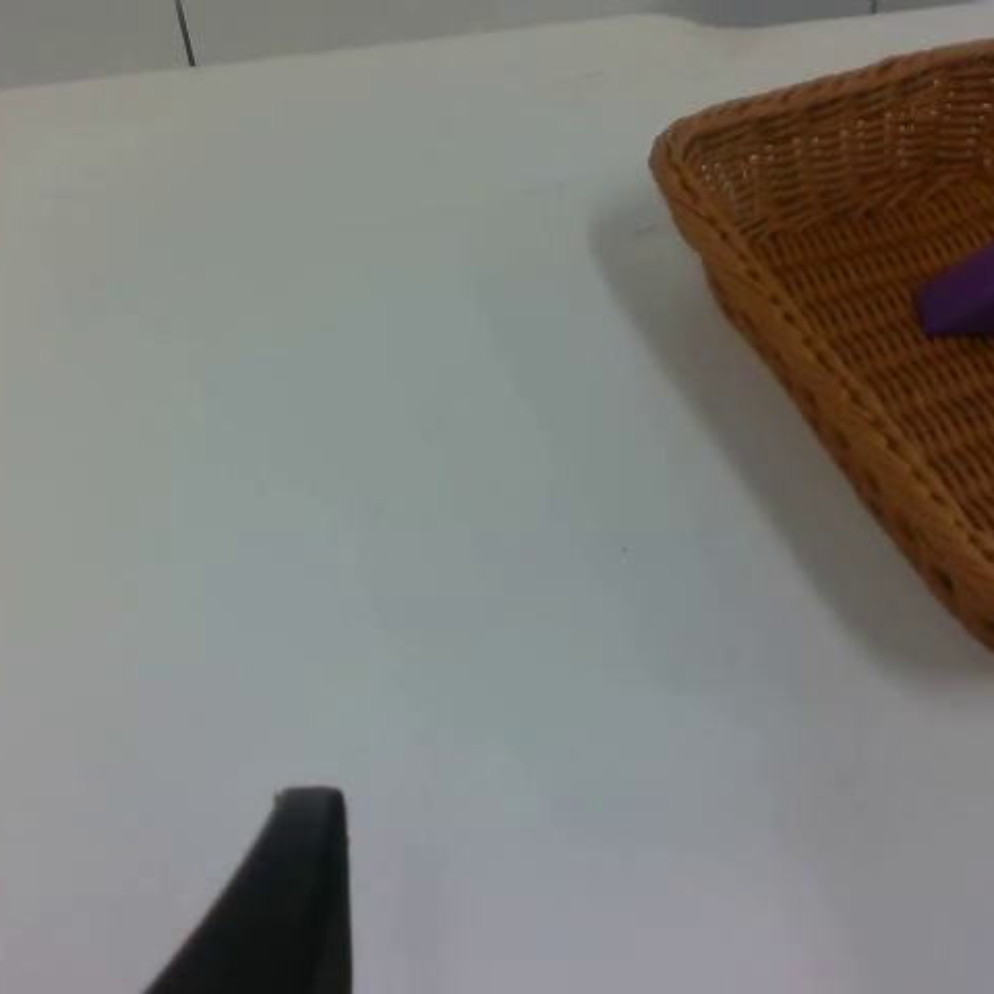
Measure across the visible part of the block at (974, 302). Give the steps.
Physical size ~ 3.5 cm
Opposite edges: (974, 253), (974, 336)
Size in pixels = 336 - 253 = 83 px
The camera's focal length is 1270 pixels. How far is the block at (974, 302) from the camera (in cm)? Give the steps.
Distance = focal length * physical size / size in pixels = 1270 * 3.5 / 83 = 53.6 cm
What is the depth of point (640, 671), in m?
0.451
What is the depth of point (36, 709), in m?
0.461
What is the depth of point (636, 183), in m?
0.636
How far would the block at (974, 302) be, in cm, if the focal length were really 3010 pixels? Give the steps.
Distance = focal length * physical size / size in pixels = 3010 * 3.5 / 83 = 126.9 cm
